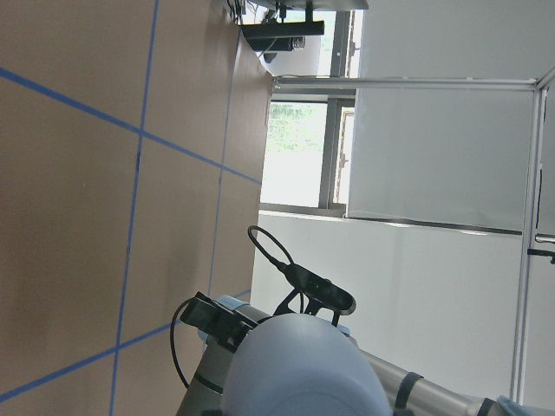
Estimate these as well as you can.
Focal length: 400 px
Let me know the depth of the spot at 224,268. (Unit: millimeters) Its depth is about 1196mm.
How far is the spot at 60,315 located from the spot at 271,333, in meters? Roughly 0.524m.
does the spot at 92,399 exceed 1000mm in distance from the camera No.
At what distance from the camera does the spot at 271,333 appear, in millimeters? Its depth is about 192mm.
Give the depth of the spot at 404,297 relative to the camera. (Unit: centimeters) It's 209.9cm away.
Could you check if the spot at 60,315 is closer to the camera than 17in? No.
